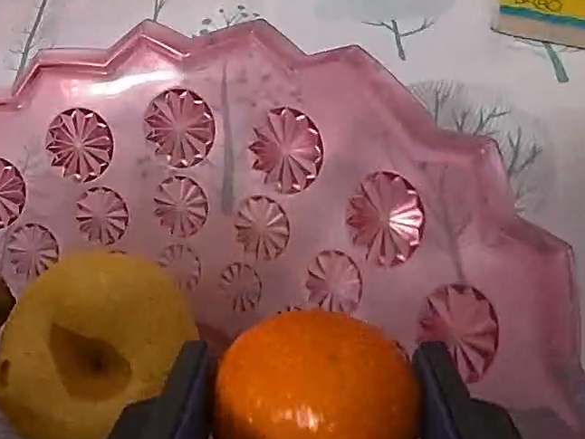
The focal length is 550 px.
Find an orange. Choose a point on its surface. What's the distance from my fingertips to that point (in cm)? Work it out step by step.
Where the fingertips would meet: pixel (316, 362), depth ≈ 12.9 cm
Orange: pixel (318, 398), depth ≈ 9.7 cm
Ahead = object depth - fingertip depth = 9.7 - 12.9 = -3.2 cm
Right of the fingertips ≈ 0.0 cm
Down from the fingertips ≈ -0.2 cm
Total distance = sqrt(ahead^2 + right^2 + down^2) = sqrt((-3.2)^2 + 0.0^2 + (-0.2)^2) = 3.2 cm
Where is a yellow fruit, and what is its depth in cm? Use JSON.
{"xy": [96, 332], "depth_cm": 14.9}
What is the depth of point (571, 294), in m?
0.125
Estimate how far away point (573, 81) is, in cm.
24.1
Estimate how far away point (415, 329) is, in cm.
16.3
